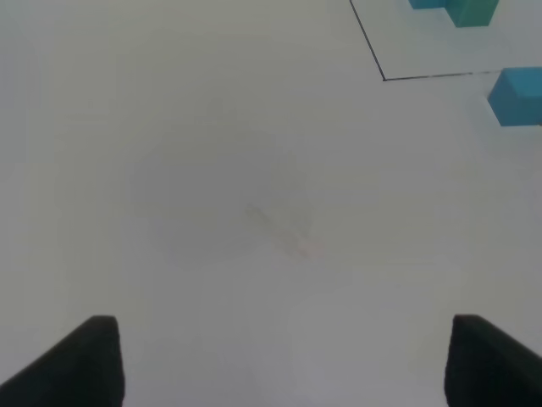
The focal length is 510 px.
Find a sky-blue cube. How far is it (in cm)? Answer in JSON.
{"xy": [517, 96], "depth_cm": 48.7}
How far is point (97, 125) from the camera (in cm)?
45.5
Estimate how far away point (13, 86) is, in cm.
47.1
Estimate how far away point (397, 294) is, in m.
0.39
